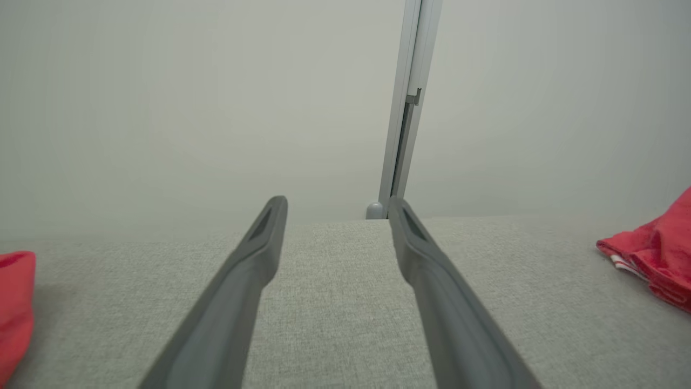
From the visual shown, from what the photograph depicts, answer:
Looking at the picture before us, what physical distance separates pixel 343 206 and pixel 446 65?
1.201 ft

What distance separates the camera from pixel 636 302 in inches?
8.30

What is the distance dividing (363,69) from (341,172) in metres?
0.212

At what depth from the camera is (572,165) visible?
67.5 cm

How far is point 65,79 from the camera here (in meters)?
0.426

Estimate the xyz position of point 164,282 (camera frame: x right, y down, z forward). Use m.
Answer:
(-0.146, 0.078, 0.209)

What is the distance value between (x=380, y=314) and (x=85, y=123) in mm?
605

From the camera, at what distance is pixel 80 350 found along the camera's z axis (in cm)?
15.1

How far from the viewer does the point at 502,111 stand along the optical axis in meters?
0.584

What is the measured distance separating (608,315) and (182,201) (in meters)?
0.657

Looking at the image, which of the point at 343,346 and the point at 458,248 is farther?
the point at 458,248

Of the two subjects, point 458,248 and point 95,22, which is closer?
point 458,248

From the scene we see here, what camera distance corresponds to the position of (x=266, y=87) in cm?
48.7

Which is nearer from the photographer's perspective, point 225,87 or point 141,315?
point 141,315

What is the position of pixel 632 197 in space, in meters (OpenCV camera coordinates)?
(0.868, 0.032, 0.759)

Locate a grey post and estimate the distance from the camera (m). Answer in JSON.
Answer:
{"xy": [402, 135], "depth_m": 0.591}

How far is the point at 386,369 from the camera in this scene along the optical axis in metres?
0.153

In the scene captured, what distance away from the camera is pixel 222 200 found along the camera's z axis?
56.3 cm
